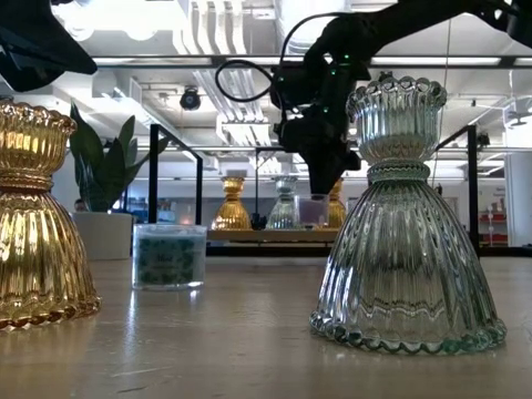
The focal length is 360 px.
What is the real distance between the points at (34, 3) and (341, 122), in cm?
37.2
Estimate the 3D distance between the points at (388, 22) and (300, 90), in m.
0.16
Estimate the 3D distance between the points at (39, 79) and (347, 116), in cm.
39.5
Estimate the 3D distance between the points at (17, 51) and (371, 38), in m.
0.43
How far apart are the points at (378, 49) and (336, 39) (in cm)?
7.4
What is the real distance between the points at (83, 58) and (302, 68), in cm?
31.3
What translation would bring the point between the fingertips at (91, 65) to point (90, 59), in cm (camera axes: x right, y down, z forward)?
0.1, -0.5, -0.4
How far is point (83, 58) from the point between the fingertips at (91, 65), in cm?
1.0
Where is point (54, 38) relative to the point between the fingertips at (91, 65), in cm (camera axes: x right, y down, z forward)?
-2.4, -1.9, -2.0
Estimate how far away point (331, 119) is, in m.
0.53
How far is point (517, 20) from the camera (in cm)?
46.1
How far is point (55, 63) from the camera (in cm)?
36.1
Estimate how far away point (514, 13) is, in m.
0.46
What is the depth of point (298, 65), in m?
0.58
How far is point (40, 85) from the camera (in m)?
0.43
